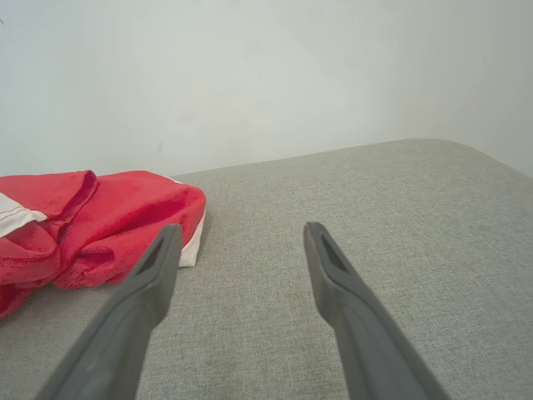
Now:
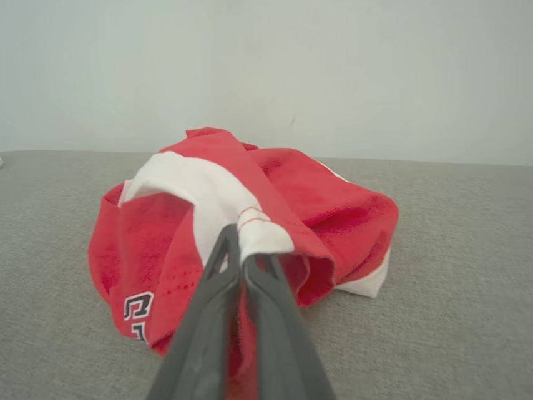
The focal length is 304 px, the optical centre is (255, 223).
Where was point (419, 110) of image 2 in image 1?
[257, 121]
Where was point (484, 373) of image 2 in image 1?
[261, 294]
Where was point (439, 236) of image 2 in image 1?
[250, 213]
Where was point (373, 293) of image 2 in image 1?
[191, 263]
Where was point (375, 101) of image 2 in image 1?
[221, 119]
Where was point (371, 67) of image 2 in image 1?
[209, 92]
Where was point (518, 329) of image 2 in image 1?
[290, 260]
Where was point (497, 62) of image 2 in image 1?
[302, 74]
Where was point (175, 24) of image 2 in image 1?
[24, 78]
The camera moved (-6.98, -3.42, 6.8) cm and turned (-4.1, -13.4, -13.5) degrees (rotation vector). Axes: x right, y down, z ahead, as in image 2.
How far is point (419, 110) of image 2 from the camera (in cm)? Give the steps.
Same point in image 1: (257, 121)
Lens distortion: small
With the camera's turn undone = (257, 121) rotated by (4.1, 13.4, 13.5) degrees = (358, 104)
Disparity in x = 358 - 419 = -61 px
Pixels from centre = 358 - 255 = 103 px
Depth = (focal length × move right - pixels from centre × move ahead) / disparity = (304 × (-6.98) - 103 × 6.8) / (-61) = (-2121.92 - 700.4) / (-61) = -2822.32 / (-61) = 46.3 cm
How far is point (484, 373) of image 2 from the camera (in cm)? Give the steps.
Same point in image 1: (261, 294)
Lens distortion: too large to triangulate
Estimated depth ≈ 14.7 cm
